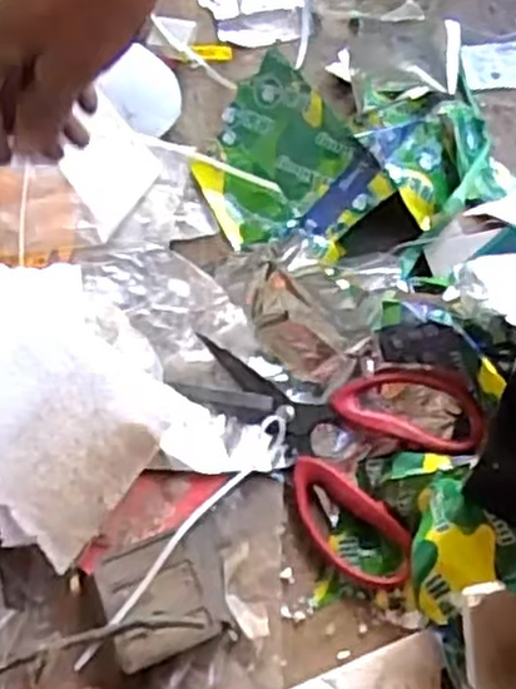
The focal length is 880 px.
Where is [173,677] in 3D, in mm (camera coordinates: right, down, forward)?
(-48, 190, 534)

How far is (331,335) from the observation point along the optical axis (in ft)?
2.000

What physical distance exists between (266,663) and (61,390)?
20.5 cm

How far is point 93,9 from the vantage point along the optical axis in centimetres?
35.7

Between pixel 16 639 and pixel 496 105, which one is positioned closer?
pixel 16 639

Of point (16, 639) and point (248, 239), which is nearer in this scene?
point (16, 639)

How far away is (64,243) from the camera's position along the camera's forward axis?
0.650 meters

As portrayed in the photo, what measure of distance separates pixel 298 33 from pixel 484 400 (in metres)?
0.392

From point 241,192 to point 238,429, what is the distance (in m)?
0.194

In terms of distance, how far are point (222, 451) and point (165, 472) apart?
39 mm

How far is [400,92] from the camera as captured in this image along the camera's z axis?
0.732 metres

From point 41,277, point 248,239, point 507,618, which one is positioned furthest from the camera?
point 248,239

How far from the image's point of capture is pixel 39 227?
649 millimetres

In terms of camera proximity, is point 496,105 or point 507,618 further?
point 496,105

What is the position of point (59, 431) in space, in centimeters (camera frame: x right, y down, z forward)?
(-12.0, 5.2, 55.6)

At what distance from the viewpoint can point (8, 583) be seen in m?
0.565

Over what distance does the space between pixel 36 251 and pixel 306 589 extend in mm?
301

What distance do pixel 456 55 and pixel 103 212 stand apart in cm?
32.7

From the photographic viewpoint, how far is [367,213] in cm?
63.9

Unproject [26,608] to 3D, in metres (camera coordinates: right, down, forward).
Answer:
(-0.138, 0.158, 0.562)

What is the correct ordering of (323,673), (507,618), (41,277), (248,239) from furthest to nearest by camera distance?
1. (248,239)
2. (41,277)
3. (323,673)
4. (507,618)

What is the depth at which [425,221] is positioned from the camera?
2.146 feet

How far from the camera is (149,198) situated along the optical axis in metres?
0.680
